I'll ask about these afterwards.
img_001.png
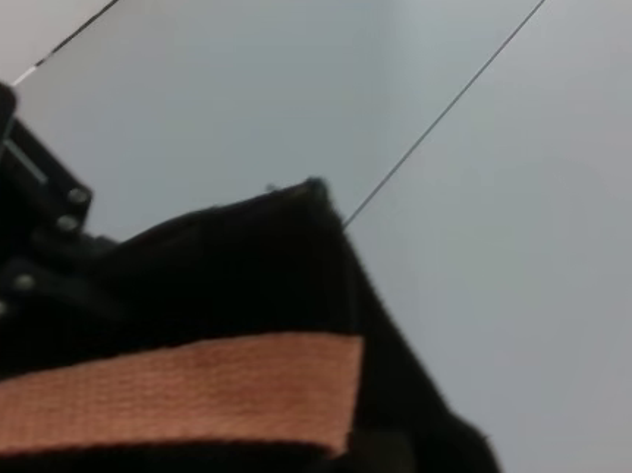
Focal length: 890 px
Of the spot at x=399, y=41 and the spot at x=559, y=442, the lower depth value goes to the spot at x=559, y=442.
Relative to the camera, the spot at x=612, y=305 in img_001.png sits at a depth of 0.594 metres.
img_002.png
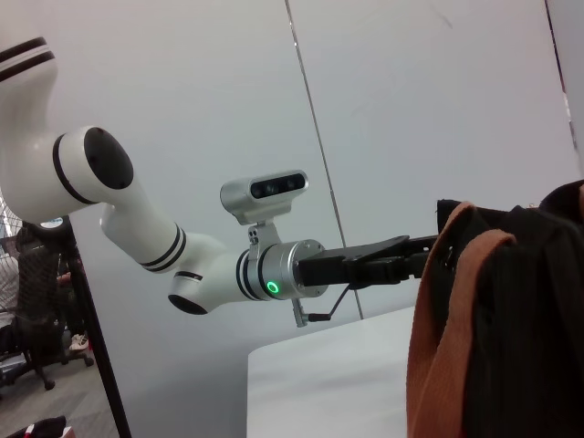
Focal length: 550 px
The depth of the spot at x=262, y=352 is 0.844 metres.
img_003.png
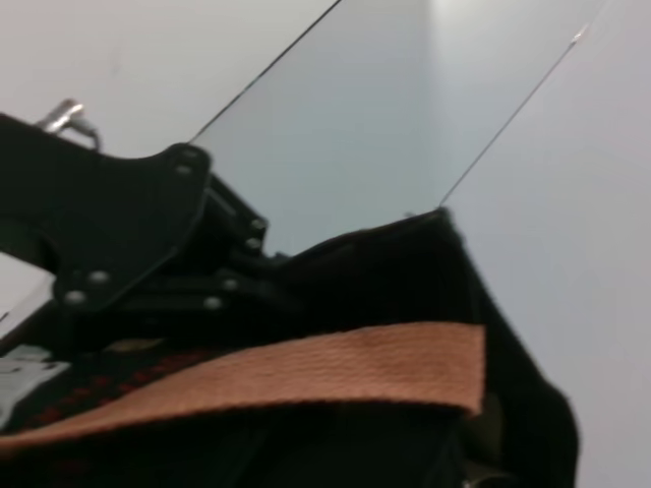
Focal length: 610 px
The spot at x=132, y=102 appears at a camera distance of 0.791 metres.
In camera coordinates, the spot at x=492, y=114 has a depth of 0.754 metres.
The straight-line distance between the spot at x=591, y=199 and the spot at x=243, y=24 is 0.515 metres.
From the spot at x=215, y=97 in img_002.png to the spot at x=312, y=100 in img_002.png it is 0.142 metres.
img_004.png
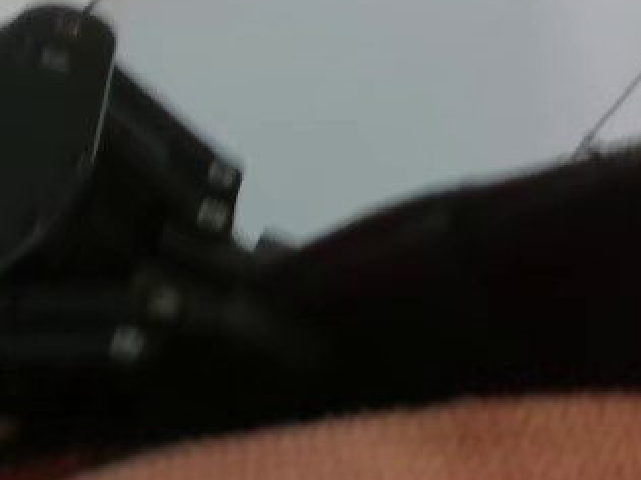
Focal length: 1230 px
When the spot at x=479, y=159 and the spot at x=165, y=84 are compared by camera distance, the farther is the spot at x=165, y=84.
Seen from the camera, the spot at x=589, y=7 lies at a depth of 0.738 metres.
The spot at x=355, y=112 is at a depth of 0.737 metres.
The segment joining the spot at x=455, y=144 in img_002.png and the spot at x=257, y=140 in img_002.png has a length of 0.302 metres.
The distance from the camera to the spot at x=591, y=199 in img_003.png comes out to 0.636 metres.
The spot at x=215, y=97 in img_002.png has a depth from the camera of 0.811 metres.
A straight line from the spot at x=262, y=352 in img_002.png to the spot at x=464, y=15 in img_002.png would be 0.586 metres long.
